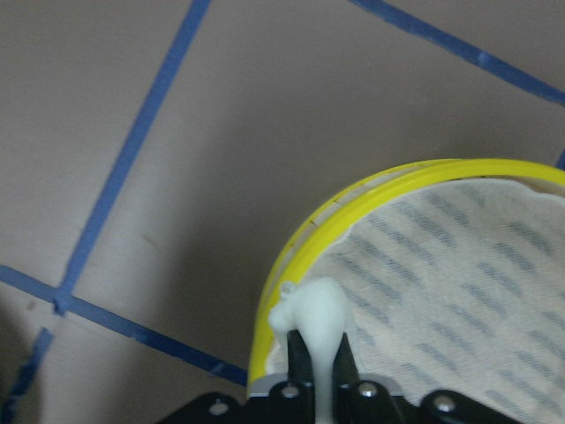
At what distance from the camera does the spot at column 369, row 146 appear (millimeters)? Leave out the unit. 250
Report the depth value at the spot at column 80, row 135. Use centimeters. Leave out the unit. 24.5
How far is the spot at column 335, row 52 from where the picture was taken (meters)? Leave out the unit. 0.246
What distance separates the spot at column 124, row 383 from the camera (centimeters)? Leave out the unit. 25.6
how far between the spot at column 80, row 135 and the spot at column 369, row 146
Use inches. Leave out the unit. 6.8
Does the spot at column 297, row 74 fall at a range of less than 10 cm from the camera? no
